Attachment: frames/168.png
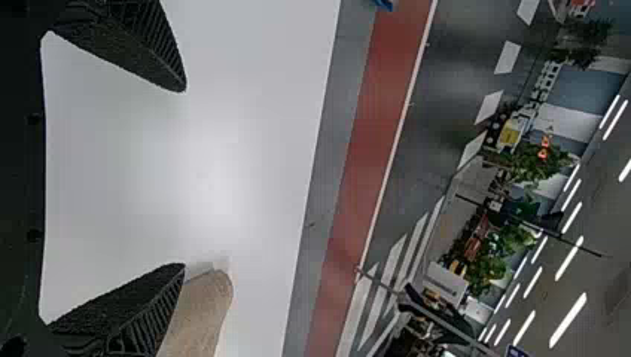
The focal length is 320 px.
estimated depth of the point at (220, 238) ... 0.4 m
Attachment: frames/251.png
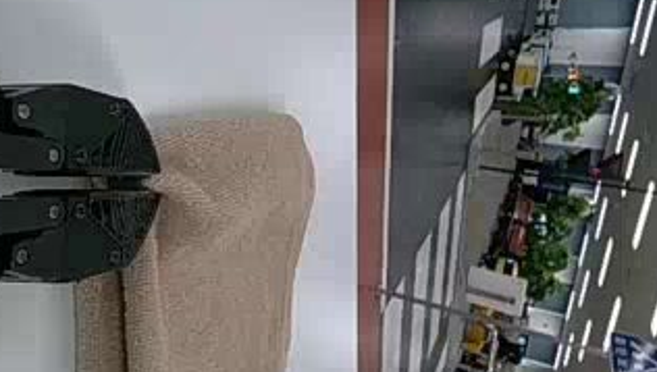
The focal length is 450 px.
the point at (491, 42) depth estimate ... 7.1 m
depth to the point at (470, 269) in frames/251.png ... 8.0 m
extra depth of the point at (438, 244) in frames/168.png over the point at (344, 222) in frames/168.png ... 5.3 m
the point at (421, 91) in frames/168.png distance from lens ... 3.1 m
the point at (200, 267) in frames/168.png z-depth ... 0.4 m
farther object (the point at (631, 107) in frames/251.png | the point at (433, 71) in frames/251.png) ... The point at (631, 107) in frames/251.png
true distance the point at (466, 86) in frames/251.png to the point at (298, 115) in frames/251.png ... 5.8 m
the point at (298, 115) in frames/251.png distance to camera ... 0.4 m
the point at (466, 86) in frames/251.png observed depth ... 5.8 m
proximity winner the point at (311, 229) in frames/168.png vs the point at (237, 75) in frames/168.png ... The point at (237, 75) in frames/168.png
